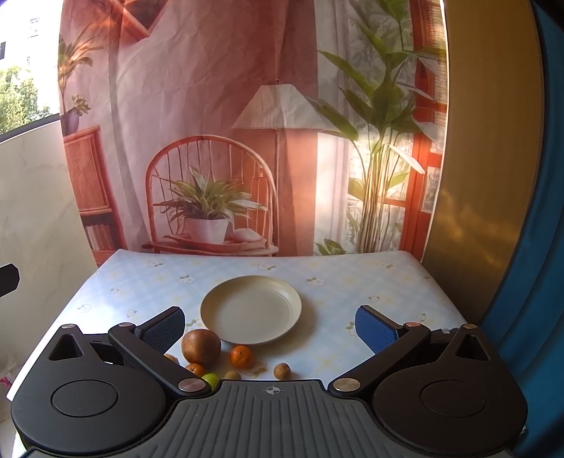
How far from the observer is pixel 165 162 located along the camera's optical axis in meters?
0.695

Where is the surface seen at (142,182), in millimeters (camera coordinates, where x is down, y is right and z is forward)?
(-197, -394, 729)

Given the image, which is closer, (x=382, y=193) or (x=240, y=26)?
(x=240, y=26)

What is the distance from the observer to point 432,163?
0.642 meters

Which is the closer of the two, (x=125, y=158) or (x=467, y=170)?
(x=467, y=170)

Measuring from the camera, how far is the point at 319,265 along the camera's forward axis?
66.3cm

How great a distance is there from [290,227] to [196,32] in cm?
63.2

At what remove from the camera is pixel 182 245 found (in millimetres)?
834

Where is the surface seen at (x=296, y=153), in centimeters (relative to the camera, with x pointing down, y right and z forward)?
(-24.6, 6.8, 67.0)

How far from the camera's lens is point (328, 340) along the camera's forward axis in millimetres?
445

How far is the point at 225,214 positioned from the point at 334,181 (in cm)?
32.7

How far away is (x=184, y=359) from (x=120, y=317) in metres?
0.201

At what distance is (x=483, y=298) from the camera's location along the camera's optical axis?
0.660 meters

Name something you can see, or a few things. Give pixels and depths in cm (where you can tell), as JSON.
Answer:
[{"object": "large brown fruit", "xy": [201, 347], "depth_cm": 37.7}, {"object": "yellow panel", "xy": [486, 141]}, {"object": "orange mandarin", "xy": [241, 357], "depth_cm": 38.6}, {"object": "cream plate", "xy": [251, 314], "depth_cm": 50.9}]

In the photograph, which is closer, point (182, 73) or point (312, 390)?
point (312, 390)

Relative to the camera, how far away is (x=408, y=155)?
2.114 feet

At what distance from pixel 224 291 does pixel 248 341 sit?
5.66 inches

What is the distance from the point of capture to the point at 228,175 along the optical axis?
70.5cm
